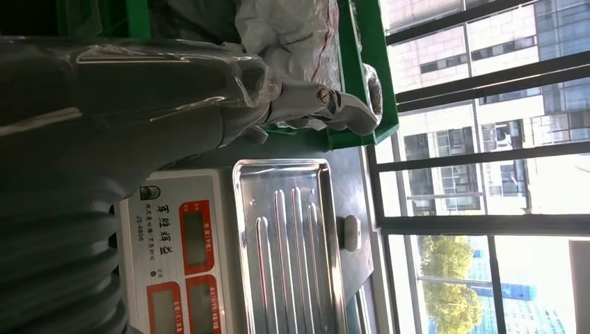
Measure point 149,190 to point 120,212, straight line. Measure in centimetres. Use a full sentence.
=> The distance separating point 149,190 and point 120,212 is roughly 2.7 cm.
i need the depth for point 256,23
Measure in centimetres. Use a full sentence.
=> The photo places point 256,23 at a depth of 24.7 cm.
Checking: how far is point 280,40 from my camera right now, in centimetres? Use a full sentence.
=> The distance from the camera to point 280,40 comes out to 25.1 cm.
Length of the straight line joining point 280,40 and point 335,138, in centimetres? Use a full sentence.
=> Measured in 3D, the distance from point 280,40 to point 335,138 is 36.5 cm.
